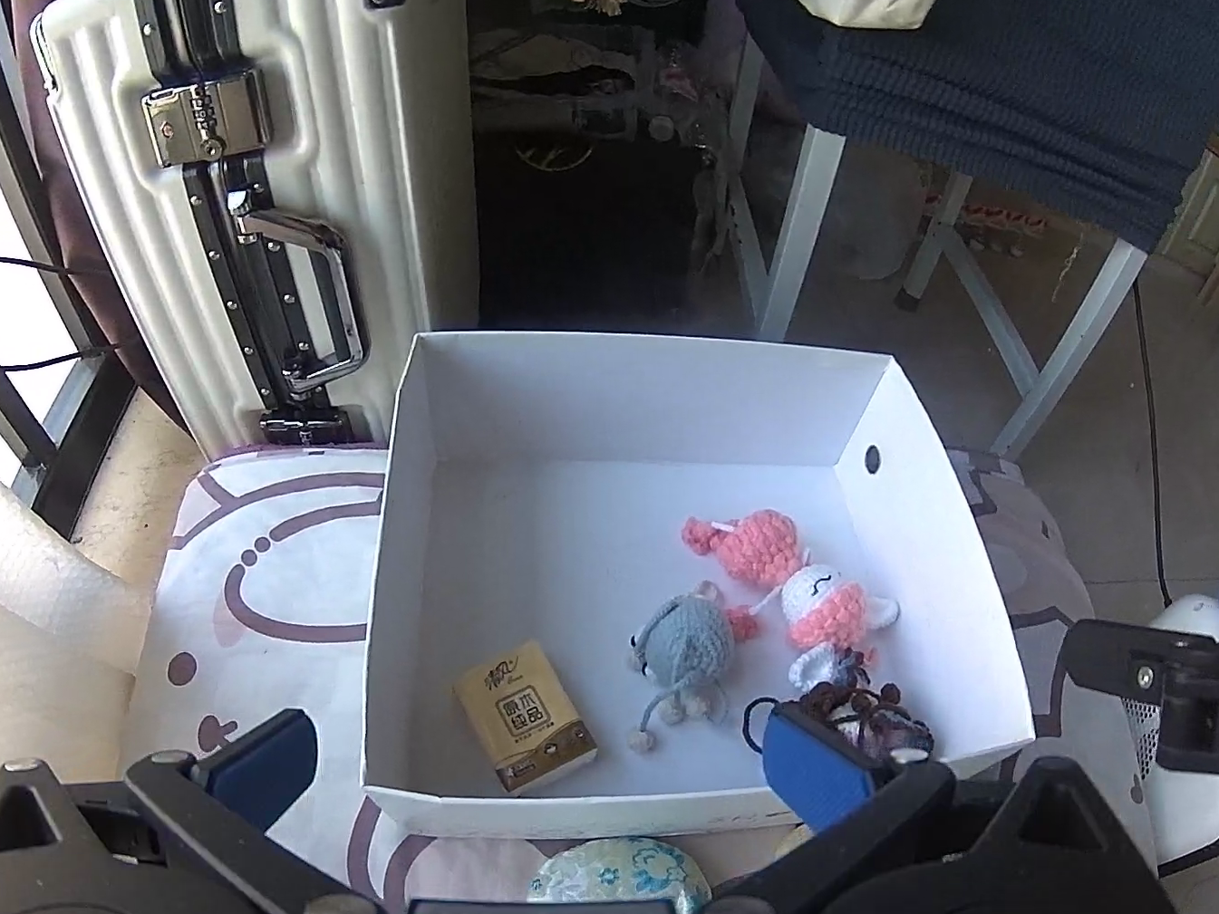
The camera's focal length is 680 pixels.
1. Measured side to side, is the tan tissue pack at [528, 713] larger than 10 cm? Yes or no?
No
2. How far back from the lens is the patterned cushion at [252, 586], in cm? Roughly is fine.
42 cm
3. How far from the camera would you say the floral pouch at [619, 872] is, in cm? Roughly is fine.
30 cm
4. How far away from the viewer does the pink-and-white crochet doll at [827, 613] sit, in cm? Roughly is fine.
36 cm
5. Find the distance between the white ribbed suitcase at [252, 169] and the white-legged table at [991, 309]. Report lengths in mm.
790 mm
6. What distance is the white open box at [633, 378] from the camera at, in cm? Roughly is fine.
40 cm
